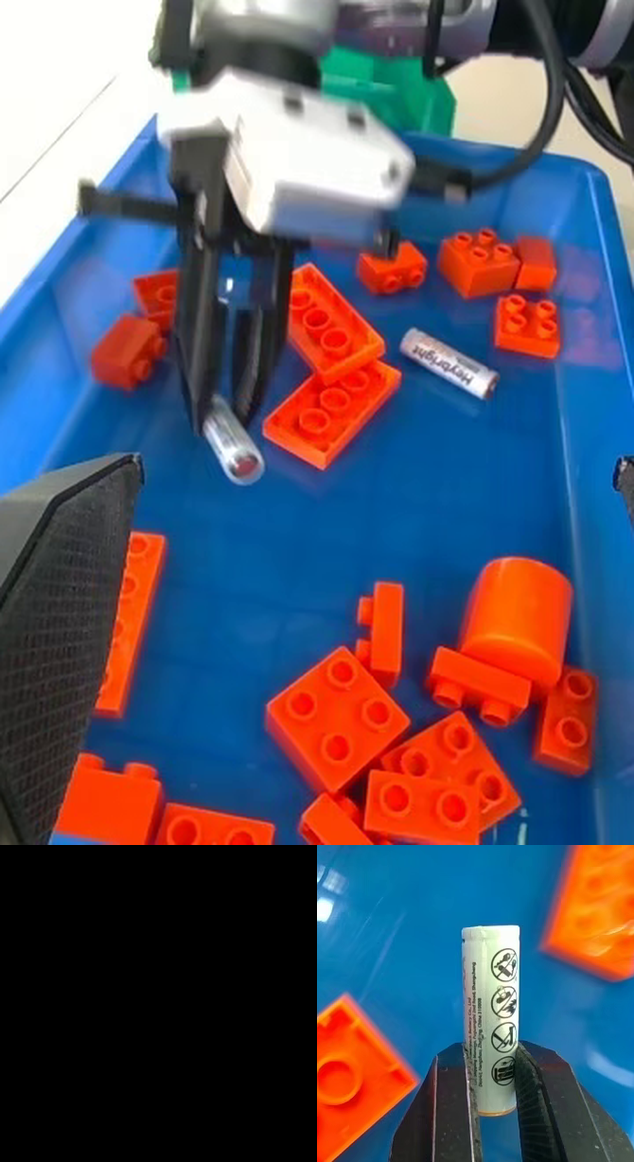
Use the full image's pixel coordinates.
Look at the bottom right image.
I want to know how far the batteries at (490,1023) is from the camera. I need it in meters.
Depth: 0.092 m.

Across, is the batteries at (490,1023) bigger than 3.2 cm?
no

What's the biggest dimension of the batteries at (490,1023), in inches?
Somewhere around 1.9 in.

